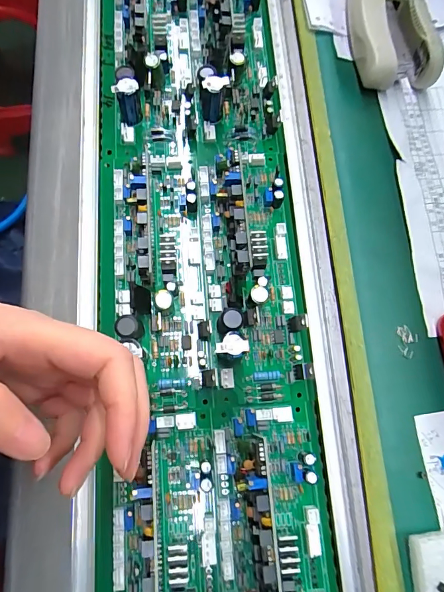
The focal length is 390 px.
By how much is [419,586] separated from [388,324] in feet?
0.463

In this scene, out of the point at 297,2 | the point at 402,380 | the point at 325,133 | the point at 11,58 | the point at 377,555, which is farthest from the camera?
the point at 11,58

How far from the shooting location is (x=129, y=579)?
0.692 feet

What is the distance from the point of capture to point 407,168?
281mm

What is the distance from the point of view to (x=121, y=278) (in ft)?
0.834

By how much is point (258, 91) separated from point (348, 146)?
0.082 metres

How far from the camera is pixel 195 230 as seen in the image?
26.6 cm

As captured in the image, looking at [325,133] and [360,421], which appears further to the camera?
[325,133]

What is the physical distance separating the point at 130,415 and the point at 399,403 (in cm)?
17.1

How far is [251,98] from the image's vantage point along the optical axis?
0.296 m

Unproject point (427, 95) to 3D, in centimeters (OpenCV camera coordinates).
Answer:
(15.7, -15.4, 30.3)

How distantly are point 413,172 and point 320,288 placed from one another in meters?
0.114

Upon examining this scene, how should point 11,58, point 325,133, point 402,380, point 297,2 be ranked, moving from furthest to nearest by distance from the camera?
point 11,58 > point 297,2 > point 325,133 > point 402,380

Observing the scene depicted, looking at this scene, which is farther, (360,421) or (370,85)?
(370,85)

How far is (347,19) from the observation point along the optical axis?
0.304 meters

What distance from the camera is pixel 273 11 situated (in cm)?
31.5

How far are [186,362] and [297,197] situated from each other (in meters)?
0.137

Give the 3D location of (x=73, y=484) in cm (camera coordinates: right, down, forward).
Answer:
(-6.2, 7.8, 15.8)

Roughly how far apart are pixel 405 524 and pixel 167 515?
0.443 ft

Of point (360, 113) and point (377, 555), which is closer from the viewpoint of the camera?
point (377, 555)

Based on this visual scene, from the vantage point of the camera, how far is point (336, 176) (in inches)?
10.51

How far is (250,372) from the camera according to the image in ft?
0.817

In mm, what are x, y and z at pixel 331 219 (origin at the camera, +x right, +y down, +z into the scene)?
(72, -51, 259)
